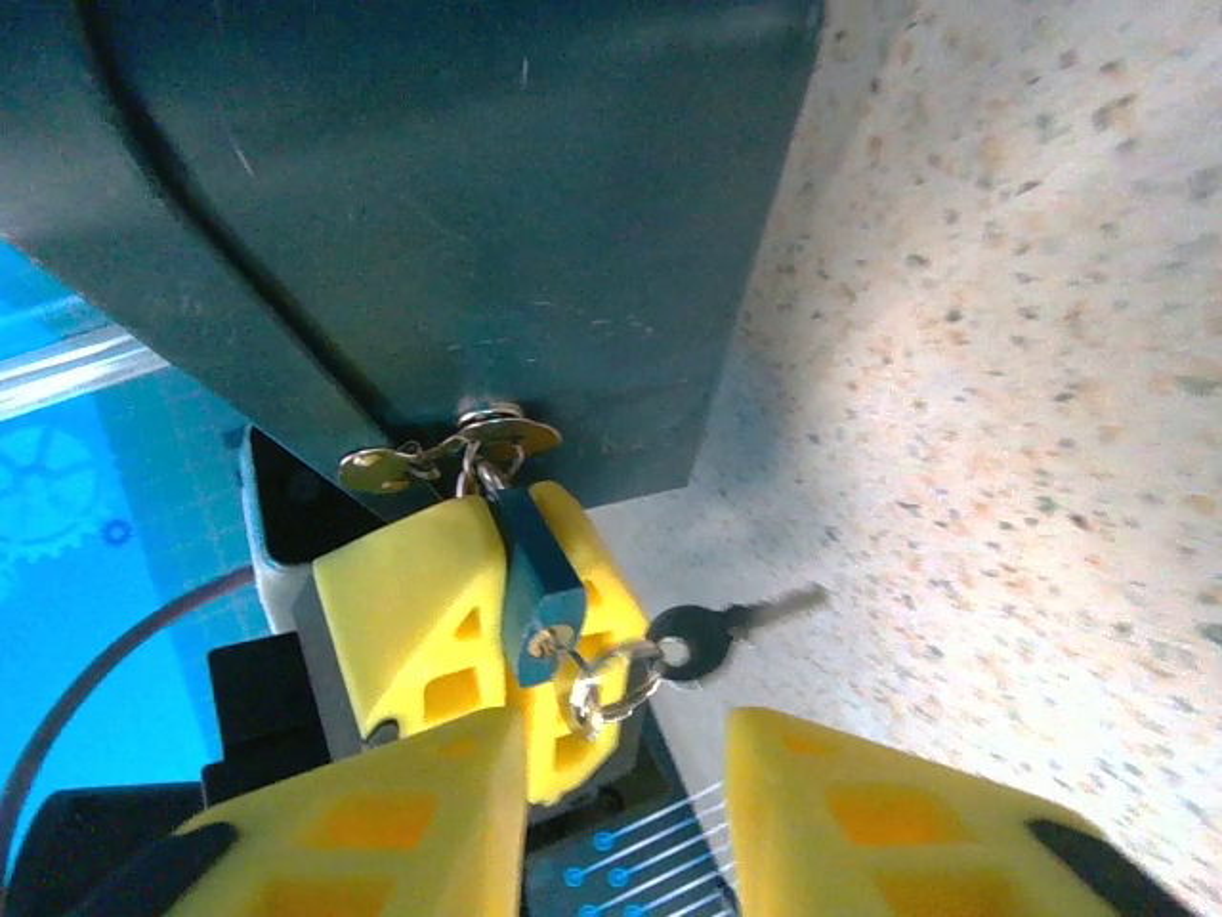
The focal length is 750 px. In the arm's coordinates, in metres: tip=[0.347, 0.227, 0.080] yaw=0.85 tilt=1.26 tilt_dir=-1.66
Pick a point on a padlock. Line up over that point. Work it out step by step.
Padlock: at (529, 575)
Spot straight below the gripper: (1092, 540)
Error right in the picture ≈ -0.030 m
Error up in the picture ≈ -0.011 m
Picture right, in the arm's axes = (cos(yaw), sin(yaw)) = (cos(0.85), sin(0.85)) = (0.660, 0.751)
Picture up, in the arm's axes = (-sin(yaw), cos(yaw)) = (-0.751, 0.660)
Move = error right × picture right + error up × picture up = -0.030 × (0.660, 0.751) + (-0.011) × (-0.751, 0.660) = (-0.012, -0.030) m
New position = tip + move = (0.347, 0.227) + (-0.012, -0.030) = (0.335, 0.197) m
Length of the move = √((-0.012)² + (-0.030)²) = 0.032 m
Lined up already (within 0.02 m)? 0.032 ≥ 0.02, so no
